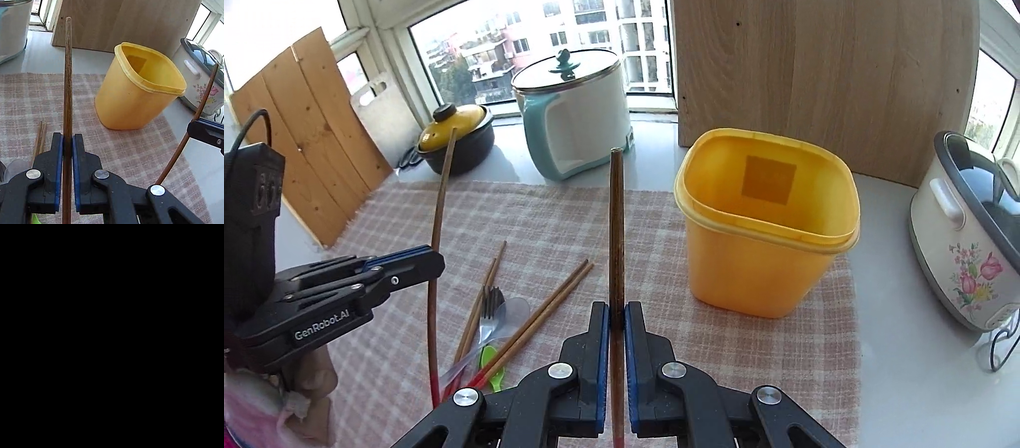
Are the camera and the yellow container @ [139, 89] separated by more than 10 centimeters? True or false?

true

Which is closer to where the photo was taken from, the point at [132, 38] or the point at [23, 209]?

point at [23, 209]

What's the z-distance of the point at [78, 24] from the camera? Report lengths in cm. Digits only.

44.7

